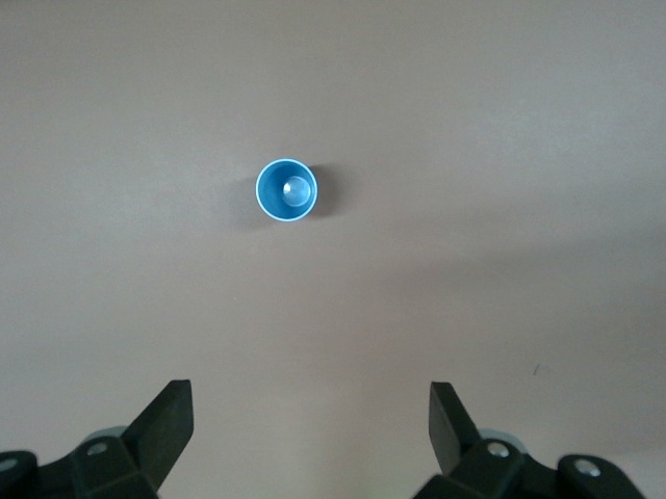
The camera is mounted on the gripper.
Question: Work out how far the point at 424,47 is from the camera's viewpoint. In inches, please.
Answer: 22.7 in

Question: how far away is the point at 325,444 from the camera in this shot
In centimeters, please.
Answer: 66.1 cm

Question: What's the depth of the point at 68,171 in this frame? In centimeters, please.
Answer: 59.7 cm

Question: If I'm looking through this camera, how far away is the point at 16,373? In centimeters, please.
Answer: 64.1 cm

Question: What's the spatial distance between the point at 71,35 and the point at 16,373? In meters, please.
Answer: 0.526 m

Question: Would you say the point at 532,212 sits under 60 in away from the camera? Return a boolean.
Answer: true

